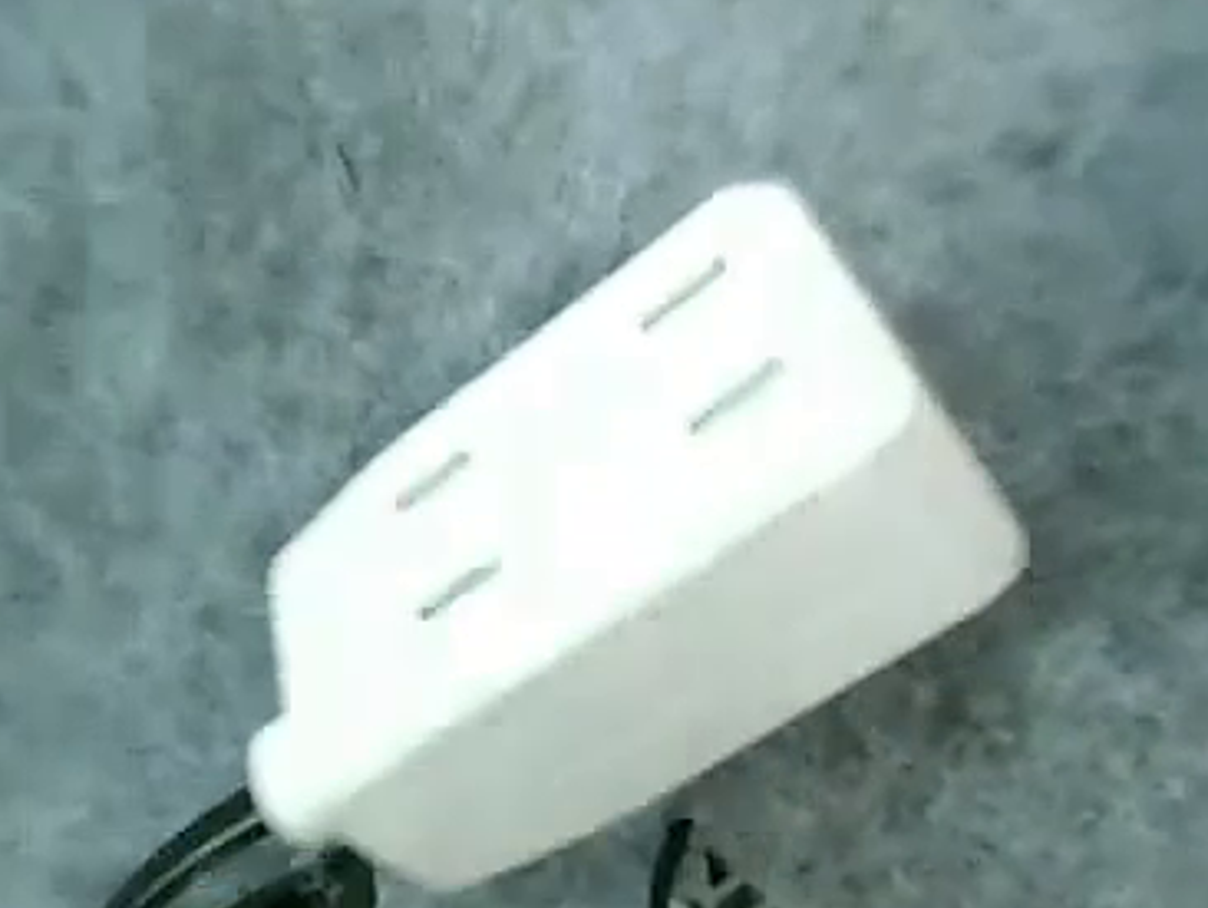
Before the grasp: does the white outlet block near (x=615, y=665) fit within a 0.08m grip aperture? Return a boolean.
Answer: true
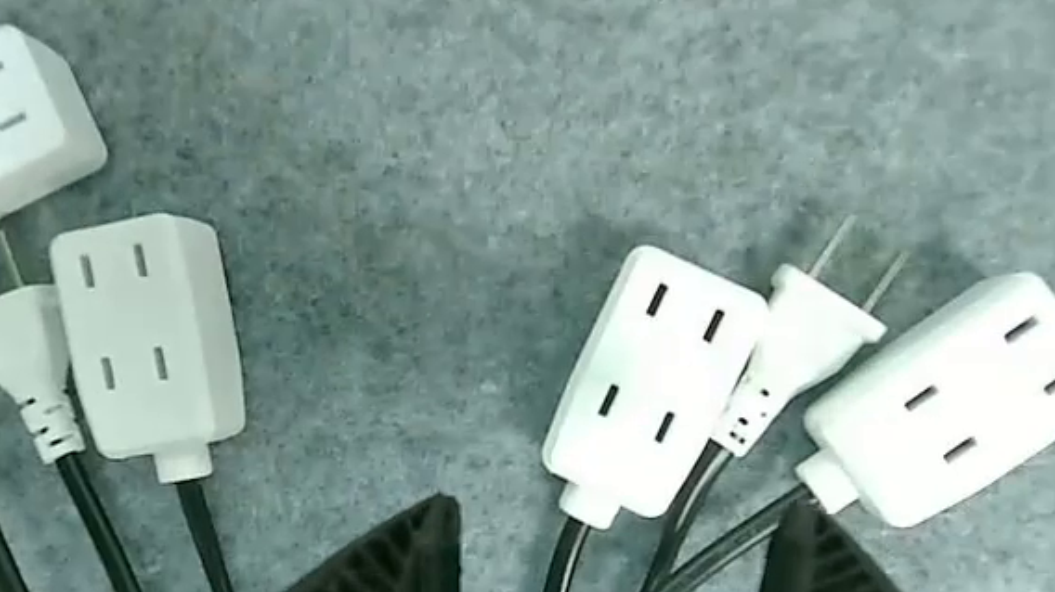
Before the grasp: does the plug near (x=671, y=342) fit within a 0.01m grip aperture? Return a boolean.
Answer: false
